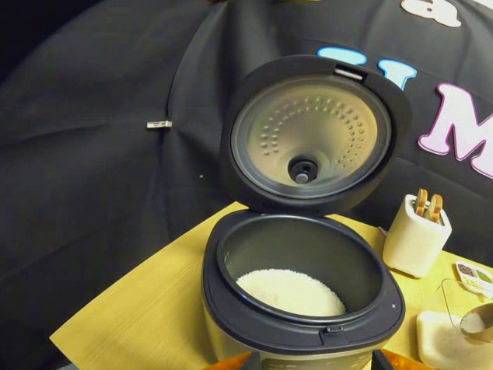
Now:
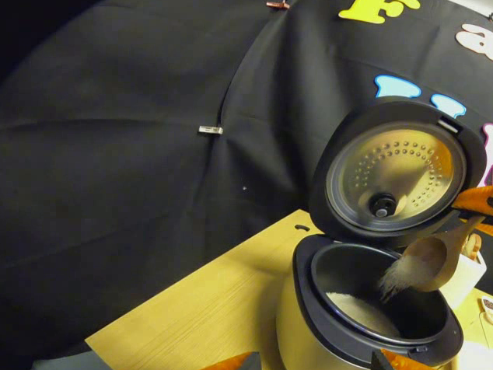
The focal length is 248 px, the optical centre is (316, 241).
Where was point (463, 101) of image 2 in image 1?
[414, 64]
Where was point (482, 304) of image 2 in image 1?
[457, 269]
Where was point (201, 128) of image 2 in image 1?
[149, 124]
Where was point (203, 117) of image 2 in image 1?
[150, 114]
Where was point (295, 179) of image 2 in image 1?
hidden
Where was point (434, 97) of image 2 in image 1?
[381, 62]
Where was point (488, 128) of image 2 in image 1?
[443, 88]
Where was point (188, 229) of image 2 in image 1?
[152, 225]
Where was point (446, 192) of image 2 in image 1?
[374, 148]
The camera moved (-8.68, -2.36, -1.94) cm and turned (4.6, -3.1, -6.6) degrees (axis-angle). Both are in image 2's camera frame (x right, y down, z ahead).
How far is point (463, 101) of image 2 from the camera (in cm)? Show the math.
Match in image 1: (414, 64)
Lens distortion: too large to triangulate
Depth ≈ 61.5 cm
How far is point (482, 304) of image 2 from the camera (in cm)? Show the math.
Match in image 1: (457, 269)
Lens distortion: too large to triangulate
Depth ≈ 64.3 cm
